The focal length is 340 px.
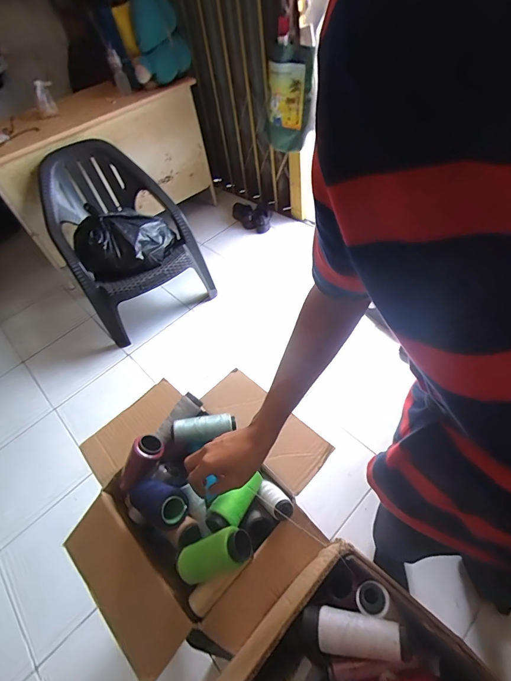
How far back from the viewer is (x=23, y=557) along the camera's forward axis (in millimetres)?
1138

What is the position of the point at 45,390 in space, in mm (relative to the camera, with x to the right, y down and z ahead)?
(-916, 218, 1490)

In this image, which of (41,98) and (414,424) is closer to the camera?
(414,424)

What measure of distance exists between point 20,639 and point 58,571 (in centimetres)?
18.5

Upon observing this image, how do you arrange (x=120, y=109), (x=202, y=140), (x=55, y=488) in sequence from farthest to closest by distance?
(x=202, y=140), (x=120, y=109), (x=55, y=488)

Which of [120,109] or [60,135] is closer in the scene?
[60,135]

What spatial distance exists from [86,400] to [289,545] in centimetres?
125.9

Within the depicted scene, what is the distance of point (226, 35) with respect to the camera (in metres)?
1.712

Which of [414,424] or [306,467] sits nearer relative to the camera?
[414,424]

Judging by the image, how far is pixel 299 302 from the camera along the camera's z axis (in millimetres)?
2322

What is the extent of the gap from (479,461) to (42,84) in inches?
84.15

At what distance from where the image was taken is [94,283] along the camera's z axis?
1.457 m

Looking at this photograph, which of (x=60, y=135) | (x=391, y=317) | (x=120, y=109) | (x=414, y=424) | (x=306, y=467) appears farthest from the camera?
(x=120, y=109)

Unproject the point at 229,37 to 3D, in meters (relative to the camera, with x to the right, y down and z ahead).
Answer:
(-0.133, -1.534, 1.727)

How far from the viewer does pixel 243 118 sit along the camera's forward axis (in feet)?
6.634

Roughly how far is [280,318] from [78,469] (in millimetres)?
1415

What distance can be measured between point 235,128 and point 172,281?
119.8cm

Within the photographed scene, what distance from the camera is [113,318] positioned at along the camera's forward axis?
1.522 meters

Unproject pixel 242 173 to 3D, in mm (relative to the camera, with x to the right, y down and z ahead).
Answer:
(-91, -1142, 2332)

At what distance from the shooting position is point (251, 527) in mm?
549

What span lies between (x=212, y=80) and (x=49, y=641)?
256.4 cm

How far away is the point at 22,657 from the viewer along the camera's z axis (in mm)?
1009

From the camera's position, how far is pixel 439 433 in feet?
1.197
